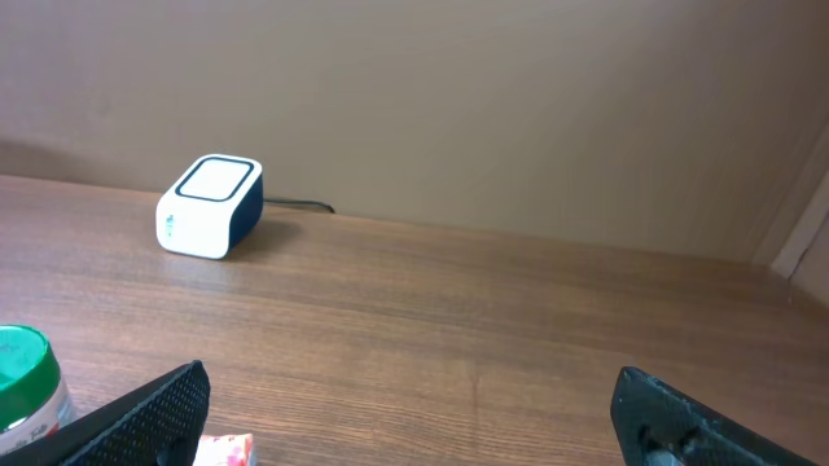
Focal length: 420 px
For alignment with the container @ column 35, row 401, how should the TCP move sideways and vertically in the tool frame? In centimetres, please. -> Needs 19.4 cm left and 9.8 cm down to point at the container @ column 35, row 401.
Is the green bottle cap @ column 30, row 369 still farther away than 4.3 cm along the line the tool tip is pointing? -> Yes.
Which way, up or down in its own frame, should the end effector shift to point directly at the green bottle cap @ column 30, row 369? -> To aim directly at the green bottle cap @ column 30, row 369, the end effector must shift, in its own frame, down.
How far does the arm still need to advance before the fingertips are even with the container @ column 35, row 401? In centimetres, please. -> 8.6 cm.
